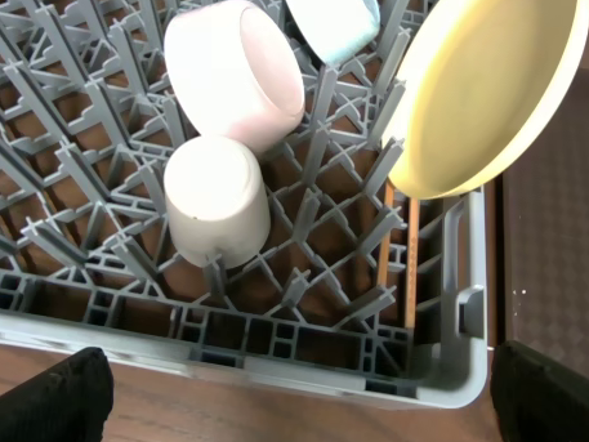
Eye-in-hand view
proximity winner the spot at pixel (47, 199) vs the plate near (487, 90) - the plate near (487, 90)
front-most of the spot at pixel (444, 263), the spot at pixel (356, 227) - the spot at pixel (444, 263)
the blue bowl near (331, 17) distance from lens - 326mm
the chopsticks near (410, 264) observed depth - 335mm
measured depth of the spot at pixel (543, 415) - 72mm
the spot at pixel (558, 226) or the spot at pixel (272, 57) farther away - the spot at pixel (558, 226)
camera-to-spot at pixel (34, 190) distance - 324mm
